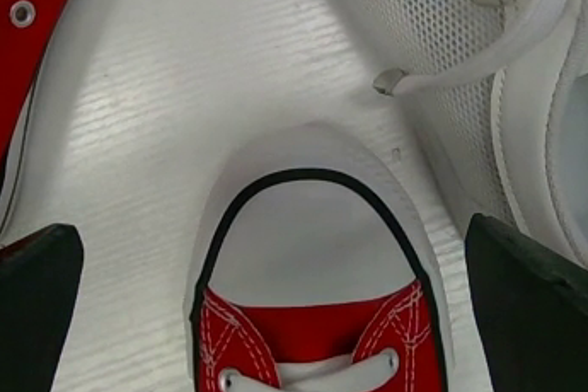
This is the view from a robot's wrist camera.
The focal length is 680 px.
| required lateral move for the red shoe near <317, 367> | Right |
